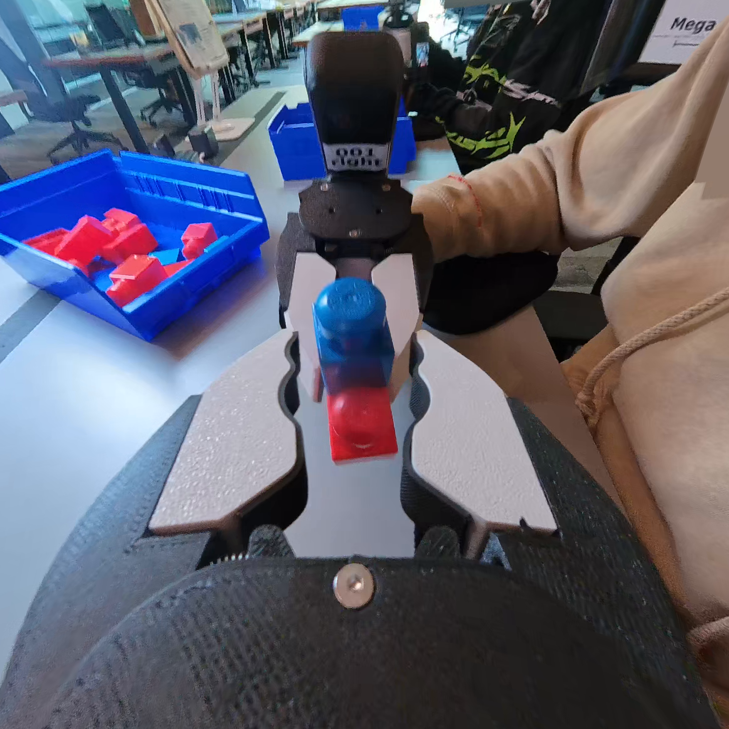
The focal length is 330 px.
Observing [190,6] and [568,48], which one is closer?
[568,48]

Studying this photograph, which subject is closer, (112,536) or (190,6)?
(112,536)

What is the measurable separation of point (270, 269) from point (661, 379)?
0.403 m

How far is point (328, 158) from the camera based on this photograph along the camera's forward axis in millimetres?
202

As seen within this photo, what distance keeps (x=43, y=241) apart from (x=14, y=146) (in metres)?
5.033

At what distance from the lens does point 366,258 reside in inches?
8.77

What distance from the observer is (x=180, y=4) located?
798 millimetres

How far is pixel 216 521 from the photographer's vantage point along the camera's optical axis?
0.204 ft

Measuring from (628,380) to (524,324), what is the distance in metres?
0.119

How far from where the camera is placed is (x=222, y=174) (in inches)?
15.92

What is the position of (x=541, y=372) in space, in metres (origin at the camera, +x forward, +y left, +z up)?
(0.305, -0.158, -0.007)

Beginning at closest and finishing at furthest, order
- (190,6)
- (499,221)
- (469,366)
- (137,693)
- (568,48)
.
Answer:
1. (137,693)
2. (469,366)
3. (499,221)
4. (568,48)
5. (190,6)

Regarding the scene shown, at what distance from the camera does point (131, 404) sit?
0.301 metres

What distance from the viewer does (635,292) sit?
0.820 feet

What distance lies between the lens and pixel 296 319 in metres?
0.192

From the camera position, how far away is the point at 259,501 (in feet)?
0.216

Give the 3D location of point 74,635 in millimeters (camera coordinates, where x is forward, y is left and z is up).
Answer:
(48, 41, -38)

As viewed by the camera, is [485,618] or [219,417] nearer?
[485,618]

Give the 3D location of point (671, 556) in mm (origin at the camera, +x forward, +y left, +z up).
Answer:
(210, -184, -115)

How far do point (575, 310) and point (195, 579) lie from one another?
1.729 ft

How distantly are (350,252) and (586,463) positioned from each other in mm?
226

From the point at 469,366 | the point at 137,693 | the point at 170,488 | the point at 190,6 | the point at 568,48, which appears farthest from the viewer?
the point at 190,6

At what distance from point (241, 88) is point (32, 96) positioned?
266.3cm
